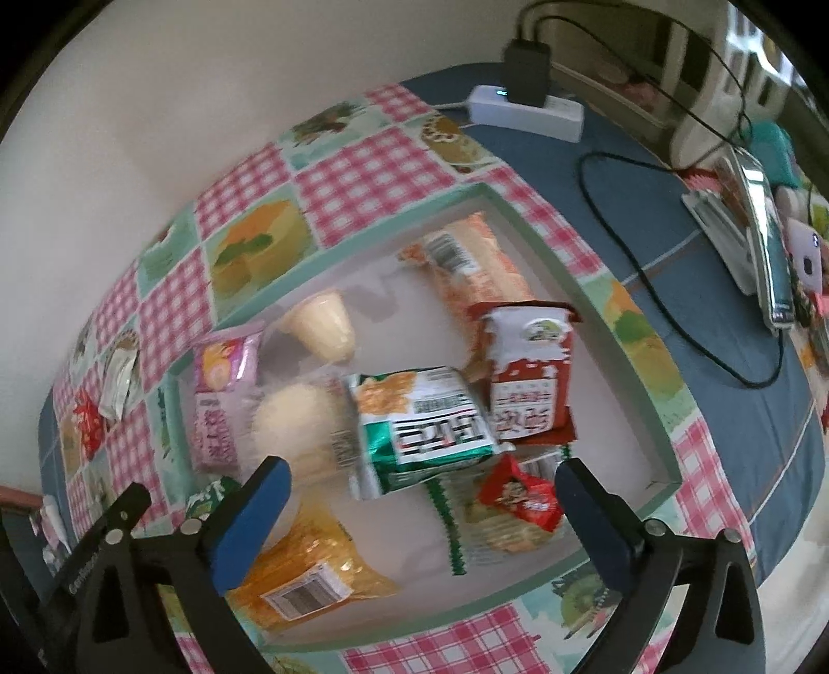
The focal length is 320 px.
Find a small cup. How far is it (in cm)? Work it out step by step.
Position in the image: (317, 321)
Endpoints: (305, 299), (330, 362)
Span in pixels = √((330 − 305)² + (362 − 299)²) = 68 px
Real span ≈ 4.0 cm
Distance = focal length × real span ÷ span in pixels = 320 × 4.0 ÷ 68 = 18.8 cm
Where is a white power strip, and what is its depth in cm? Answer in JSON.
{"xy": [559, 120], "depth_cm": 21.3}
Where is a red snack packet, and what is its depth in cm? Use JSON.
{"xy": [511, 490], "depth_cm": 13.1}
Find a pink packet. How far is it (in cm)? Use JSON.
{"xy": [226, 356], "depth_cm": 17.9}
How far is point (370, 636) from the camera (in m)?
0.135
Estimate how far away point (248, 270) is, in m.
0.246
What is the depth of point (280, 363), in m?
0.210
